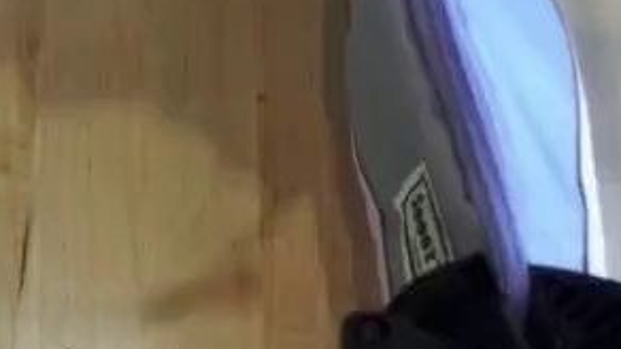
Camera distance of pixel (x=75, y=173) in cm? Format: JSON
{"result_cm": 31.3}

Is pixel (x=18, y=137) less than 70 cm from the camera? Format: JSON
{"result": true}

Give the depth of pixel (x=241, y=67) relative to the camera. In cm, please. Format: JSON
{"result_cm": 33.9}

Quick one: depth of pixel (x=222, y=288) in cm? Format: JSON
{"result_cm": 29.6}

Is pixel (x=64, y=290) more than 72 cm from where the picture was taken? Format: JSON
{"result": false}

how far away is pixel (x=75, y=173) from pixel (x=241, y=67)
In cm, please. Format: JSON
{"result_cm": 8.3}

